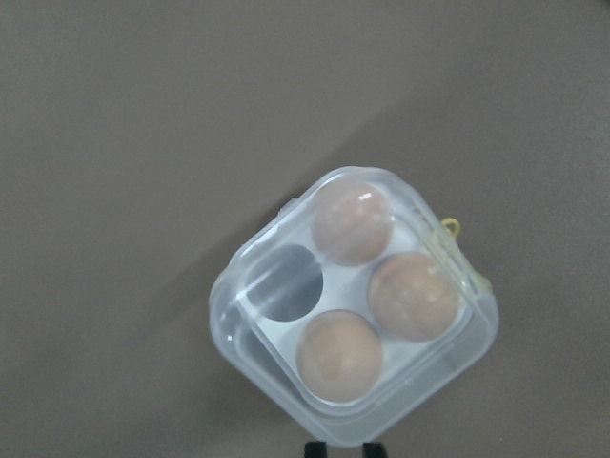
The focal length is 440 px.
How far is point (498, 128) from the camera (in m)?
0.248
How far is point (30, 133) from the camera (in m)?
0.292
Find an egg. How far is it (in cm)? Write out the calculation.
Position in the image: (339, 352)
Endpoints: (339, 310), (339, 402)
Span in pixels = 402 - 310 = 92 px
True span ~ 4.2 cm
Depth = focal length * true span / span in pixels = 440 * 4.2 / 92 = 20.1 cm
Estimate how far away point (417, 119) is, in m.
0.255
